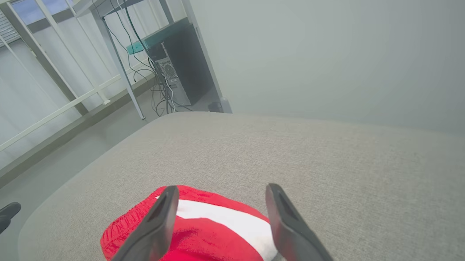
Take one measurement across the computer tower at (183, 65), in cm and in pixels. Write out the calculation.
Actual size ≈ 34.9 cm
Endpoints: (168, 36), (200, 98)
Apparent size = √((200 - 168)² + (98 - 36)²) = 70 px
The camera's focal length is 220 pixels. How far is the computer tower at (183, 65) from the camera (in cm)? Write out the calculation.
Distance = focal length × actual size / apparent size = 220 × 34.9 / 70 = 109.7 cm
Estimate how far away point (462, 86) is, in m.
0.39
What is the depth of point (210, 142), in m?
0.43
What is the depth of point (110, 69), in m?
1.63
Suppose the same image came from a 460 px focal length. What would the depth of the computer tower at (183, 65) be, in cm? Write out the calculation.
Distance = focal length × actual size / apparent size = 460 × 34.9 / 70 = 229.3 cm
